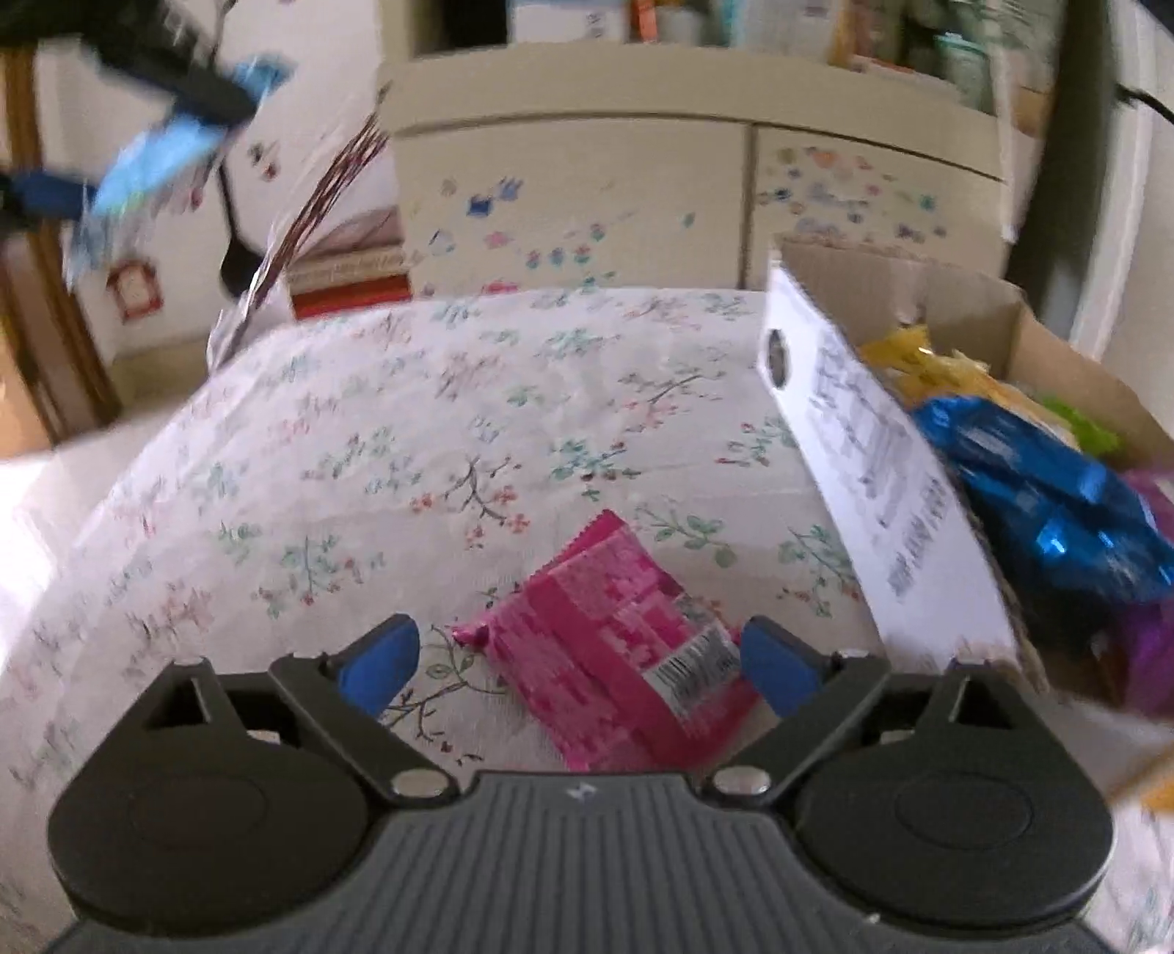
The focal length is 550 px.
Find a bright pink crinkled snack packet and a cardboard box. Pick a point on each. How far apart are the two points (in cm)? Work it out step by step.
Bright pink crinkled snack packet: at (629, 671), depth ≈ 12.6 cm
Cardboard box: at (939, 597), depth ≈ 12.2 cm
Offset in the image plane ≈ 8.6 cm
Depth offset = 12.6 - 12.2 = 0.4 cm
Straight-line distance = sqrt(offset in the image plane^2 + depth offset^2) = sqrt(8.6^2 + 0.4^2) = 8.6 cm
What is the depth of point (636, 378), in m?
0.30
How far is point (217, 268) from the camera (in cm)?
83.3
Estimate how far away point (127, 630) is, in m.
0.17
